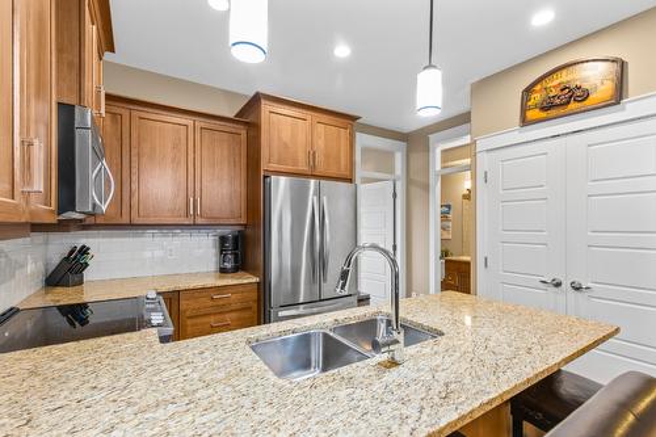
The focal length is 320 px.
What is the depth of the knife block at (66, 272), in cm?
237.7
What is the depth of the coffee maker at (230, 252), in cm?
301.2
